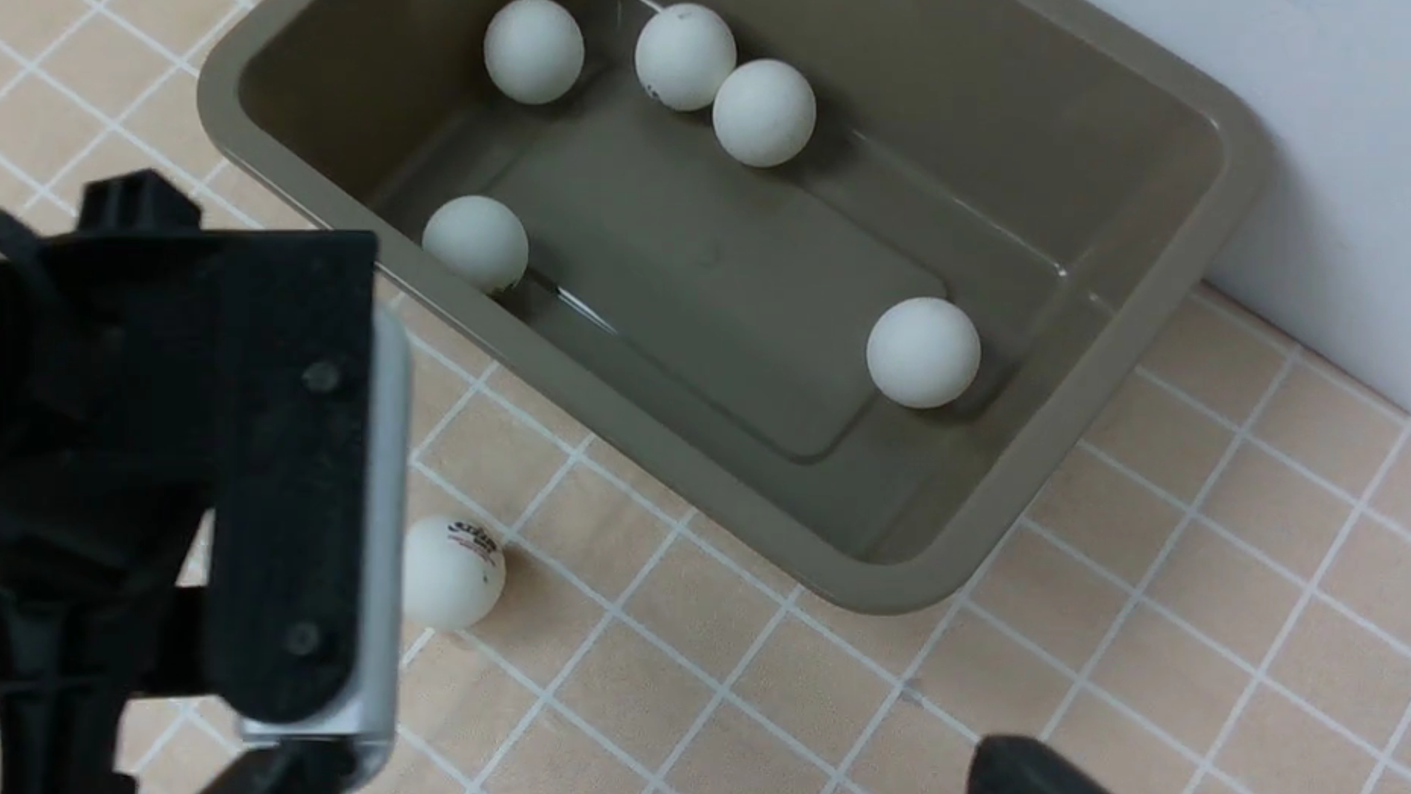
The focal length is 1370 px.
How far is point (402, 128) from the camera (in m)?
0.550
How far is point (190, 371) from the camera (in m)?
0.265
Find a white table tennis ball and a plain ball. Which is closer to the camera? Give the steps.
White table tennis ball: pixel (452, 553), depth ≈ 45.9 cm
Plain ball: pixel (534, 40), depth ≈ 54.7 cm
Comparison: 45.9 < 54.7
Closer: white table tennis ball
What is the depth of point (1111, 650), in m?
0.489
